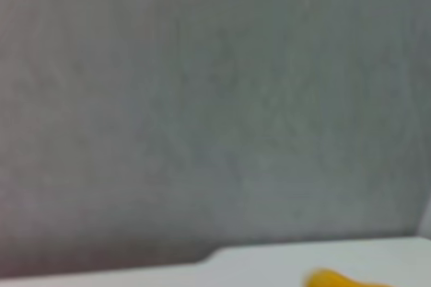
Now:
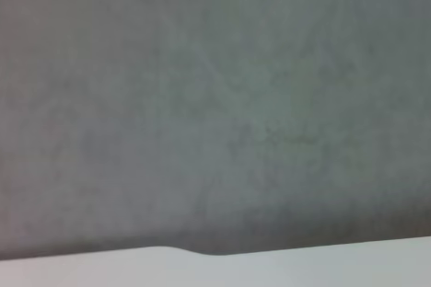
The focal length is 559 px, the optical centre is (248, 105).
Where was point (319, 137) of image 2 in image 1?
[8, 155]
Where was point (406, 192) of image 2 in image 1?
[110, 220]
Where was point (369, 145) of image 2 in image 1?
[70, 169]
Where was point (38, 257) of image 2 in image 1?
out of view
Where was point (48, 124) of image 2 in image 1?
out of view
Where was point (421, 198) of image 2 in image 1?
[126, 226]
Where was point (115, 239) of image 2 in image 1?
out of view
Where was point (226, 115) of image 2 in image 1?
out of view
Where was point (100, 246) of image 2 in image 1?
out of view
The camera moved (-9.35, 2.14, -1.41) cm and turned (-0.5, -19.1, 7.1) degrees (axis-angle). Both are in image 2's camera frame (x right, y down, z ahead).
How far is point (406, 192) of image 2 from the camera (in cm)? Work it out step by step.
Match in image 1: (110, 220)
Lens distortion: small
Corrected for the turn = (110, 220) rotated by (0.5, 19.1, -7.1) degrees = (313, 217)
Parallax in x = 313 - 406 = -93 px
Pixels from centre = 313 - 248 = 65 px
Depth = (focal length × move right - pixels from centre × move ahead) / parallax = (559 × (-9.35) - 65 × (-1.41)) / (-93) = (-5226.65 - (-91.65)) / (-93) = -5135 / (-93) = 55.2 cm
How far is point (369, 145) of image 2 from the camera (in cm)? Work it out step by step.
Match in image 1: (70, 169)
Lens distortion: small
Corrected for the turn = (70, 169) rotated by (0.5, 19.1, -7.1) degrees = (270, 171)
Parallax in x = 270 - 369 = -99 px
Pixels from centre = 270 - 248 = 22 px
Depth = (focal length × move right - pixels from centre × move ahead) / parallax = (559 × (-9.35) - 22 × (-1.41)) / (-99) = (-5226.65 - (-31.02)) / (-99) = -5195.63 / (-99) = 52.5 cm
